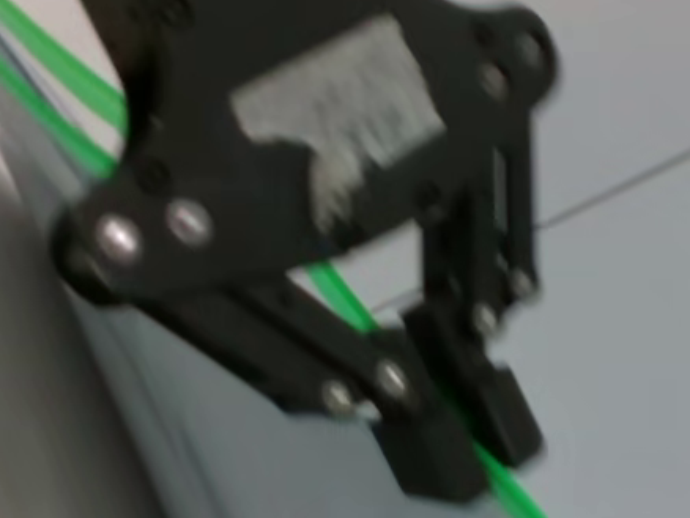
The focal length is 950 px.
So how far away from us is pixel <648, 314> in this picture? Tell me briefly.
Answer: Pixel <648, 314> has a depth from the camera of 48.9 centimetres.
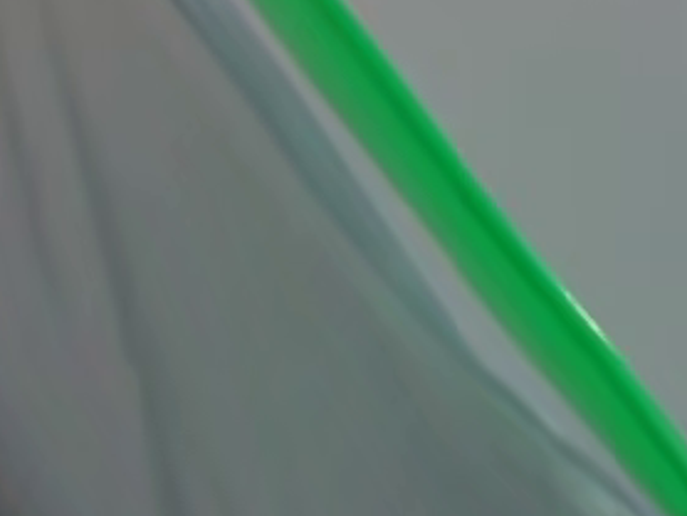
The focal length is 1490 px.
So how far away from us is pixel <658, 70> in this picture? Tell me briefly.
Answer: Pixel <658, 70> has a depth from the camera of 42.6 centimetres.
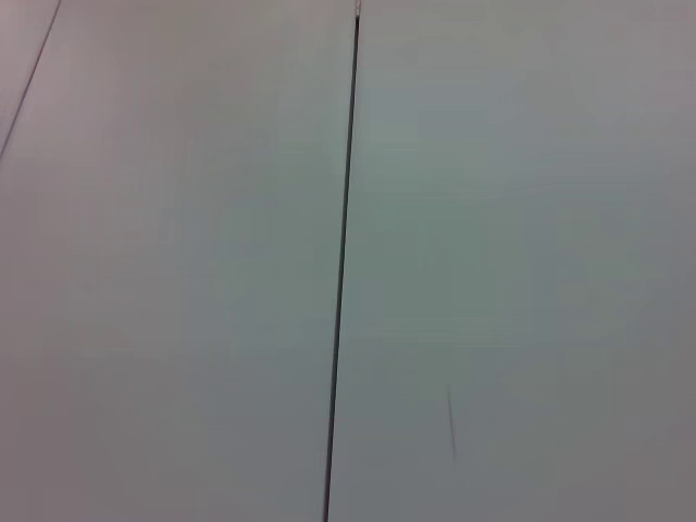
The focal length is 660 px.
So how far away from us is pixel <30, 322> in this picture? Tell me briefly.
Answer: Pixel <30, 322> has a depth from the camera of 52.5 centimetres.
